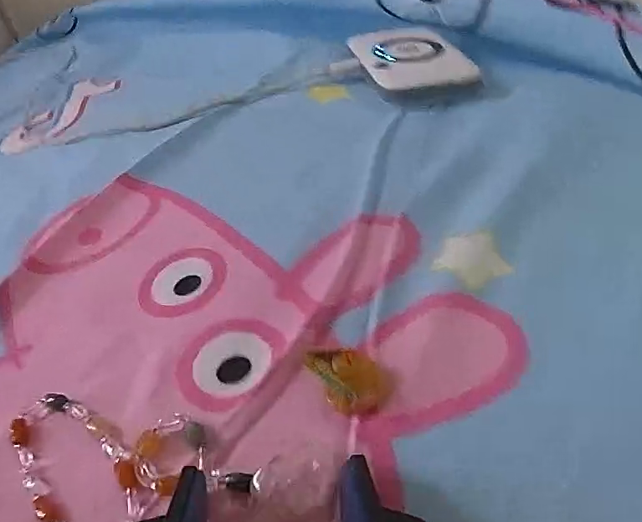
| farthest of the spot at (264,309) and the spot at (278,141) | the spot at (278,141) |
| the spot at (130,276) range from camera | 19.8 cm |
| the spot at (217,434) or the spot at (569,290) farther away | the spot at (569,290) |
